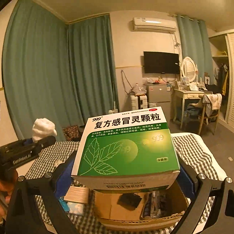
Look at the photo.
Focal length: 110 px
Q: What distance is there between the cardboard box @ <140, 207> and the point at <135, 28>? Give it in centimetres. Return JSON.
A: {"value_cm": 240.6}
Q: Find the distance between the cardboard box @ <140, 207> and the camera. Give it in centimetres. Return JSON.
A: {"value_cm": 29.1}
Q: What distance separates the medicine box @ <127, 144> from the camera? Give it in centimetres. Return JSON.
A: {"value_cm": 9.2}
